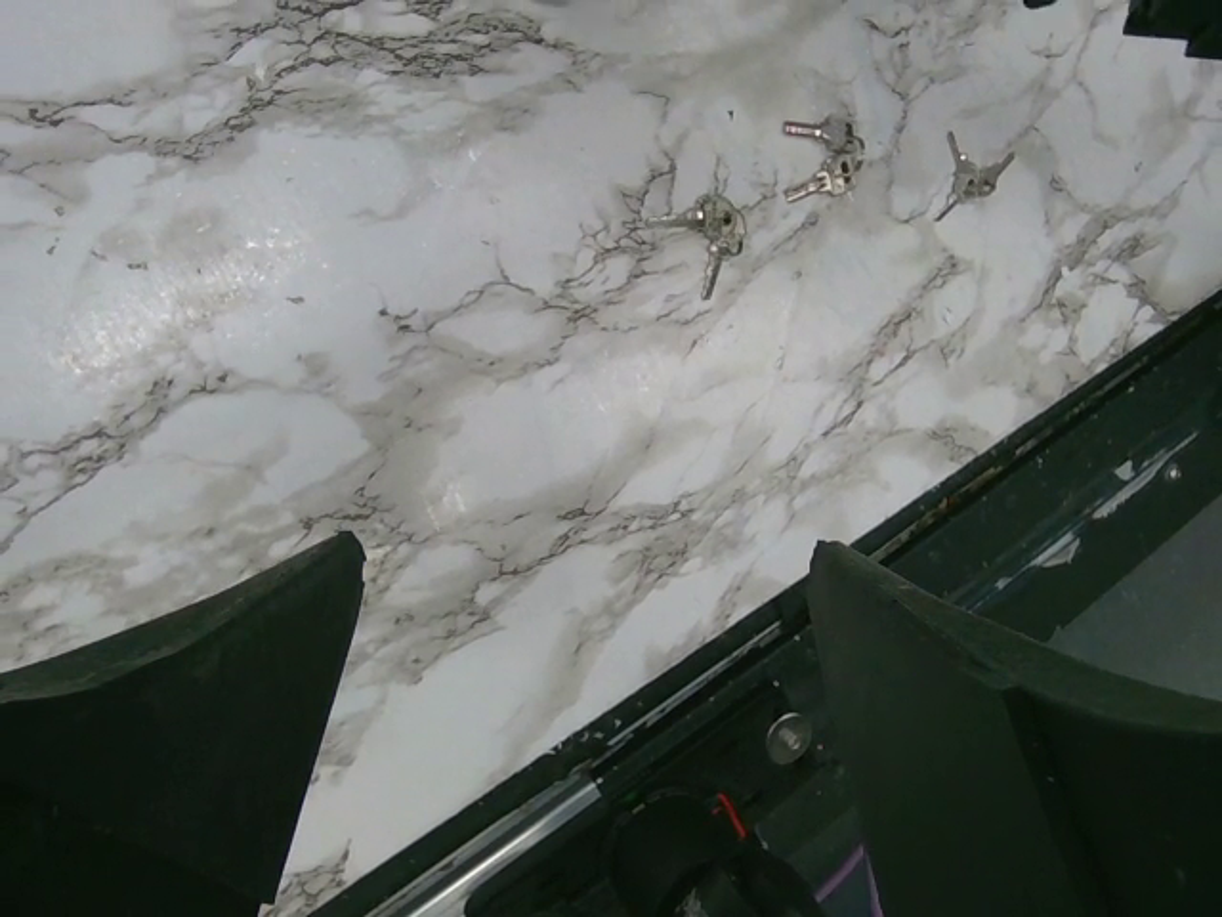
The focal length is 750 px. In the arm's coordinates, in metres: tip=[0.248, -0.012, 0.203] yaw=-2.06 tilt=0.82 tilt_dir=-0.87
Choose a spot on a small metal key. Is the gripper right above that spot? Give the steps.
Small metal key: pixel (974, 182)
Going straight down, the gripper lands at: (441, 460)
Error right in the image ≈ 0.291 m
Error up in the image ≈ 0.140 m
Image right, in the arm's axes = (cos(yaw), sin(yaw)) = (cos(-2.06), sin(-2.06)) = (-0.470, -0.883)
Image up, in the arm's axes = (-sin(yaw), cos(yaw)) = (0.883, -0.470)
Move = error right · image right + error up · image up = 0.291 · (-0.470, -0.883) + 0.140 · (0.883, -0.470) = (-0.013, -0.323) m
Goal = tip + move = (0.248, -0.012) + (-0.013, -0.323) = (0.235, -0.335) m
Length of the move = √((-0.013)² + (-0.323)²) = 0.323 m
Lined up (within 0.02 m)? 0.323 ≥ 0.02, so no
